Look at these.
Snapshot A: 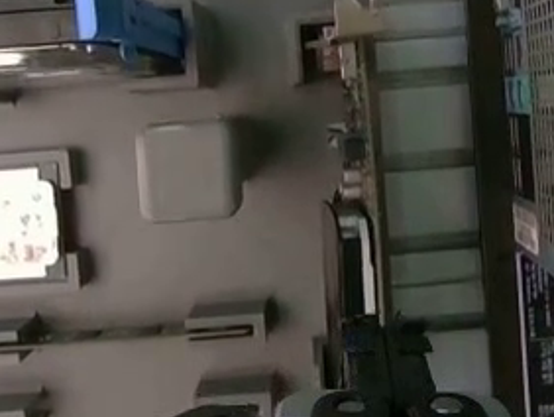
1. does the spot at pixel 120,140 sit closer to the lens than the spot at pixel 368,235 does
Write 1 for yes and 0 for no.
0
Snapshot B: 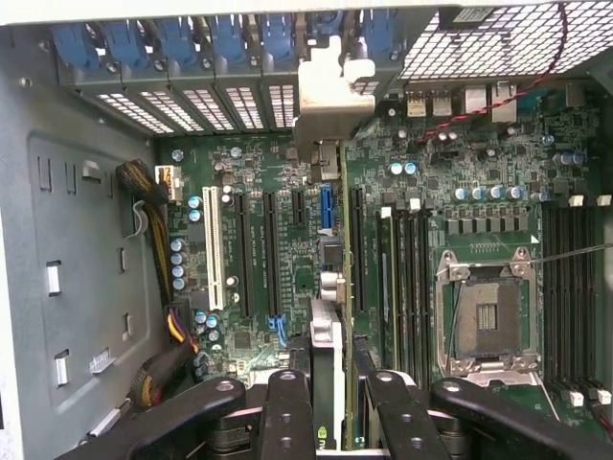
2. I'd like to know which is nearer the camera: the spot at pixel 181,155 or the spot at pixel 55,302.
The spot at pixel 55,302 is closer to the camera.
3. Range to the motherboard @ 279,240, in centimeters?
27.3 cm or so.
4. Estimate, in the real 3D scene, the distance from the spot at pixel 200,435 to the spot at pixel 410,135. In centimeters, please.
Estimated: 24.0 cm.
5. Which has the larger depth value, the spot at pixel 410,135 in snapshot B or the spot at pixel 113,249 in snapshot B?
Looks like the spot at pixel 410,135 in snapshot B.
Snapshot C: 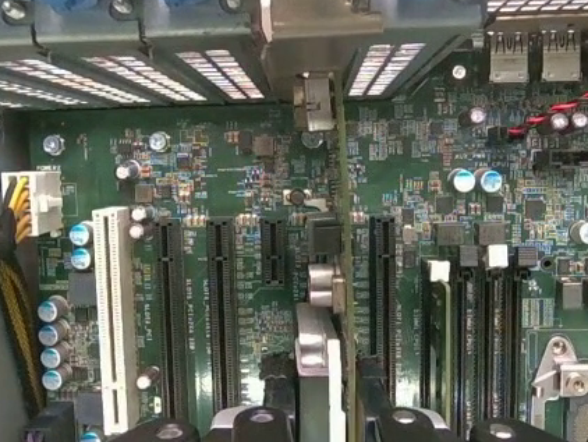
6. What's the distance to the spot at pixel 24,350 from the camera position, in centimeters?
Looks like 21.0 cm.
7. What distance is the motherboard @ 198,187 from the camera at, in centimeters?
That's 21.0 cm.
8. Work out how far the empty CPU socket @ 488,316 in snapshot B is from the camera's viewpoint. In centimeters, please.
27.9 cm, roughly.
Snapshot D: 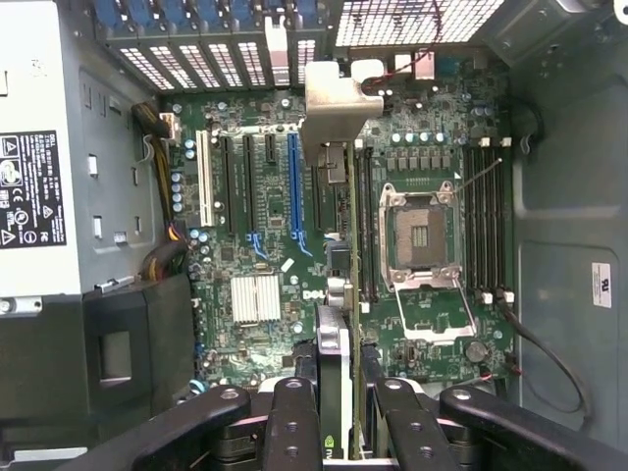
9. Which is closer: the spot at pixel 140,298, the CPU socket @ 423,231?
Going with the spot at pixel 140,298.
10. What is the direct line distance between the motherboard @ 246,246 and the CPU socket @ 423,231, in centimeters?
About 16.8 cm.
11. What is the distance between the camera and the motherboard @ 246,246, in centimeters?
Close to 36.2 cm.
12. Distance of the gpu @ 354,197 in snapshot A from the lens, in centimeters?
Depth: 30.3 cm.
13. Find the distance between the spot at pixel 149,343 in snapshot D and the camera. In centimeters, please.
The camera is 24.8 cm from the spot at pixel 149,343 in snapshot D.
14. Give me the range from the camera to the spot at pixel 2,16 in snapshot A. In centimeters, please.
About 21.6 cm.
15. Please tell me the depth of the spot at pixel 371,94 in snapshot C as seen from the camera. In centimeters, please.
Roughly 18.8 cm from the viewpoint.
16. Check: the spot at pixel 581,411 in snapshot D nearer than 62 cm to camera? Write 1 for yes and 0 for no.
1
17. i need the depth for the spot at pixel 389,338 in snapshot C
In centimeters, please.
The spot at pixel 389,338 in snapshot C sits about 20.9 cm away.
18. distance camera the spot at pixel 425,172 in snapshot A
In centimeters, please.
36.9 cm, roughly.
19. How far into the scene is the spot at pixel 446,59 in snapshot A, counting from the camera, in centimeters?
Estimated at 36.1 cm.
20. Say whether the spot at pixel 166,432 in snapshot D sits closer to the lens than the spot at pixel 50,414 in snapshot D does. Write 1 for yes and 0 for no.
1
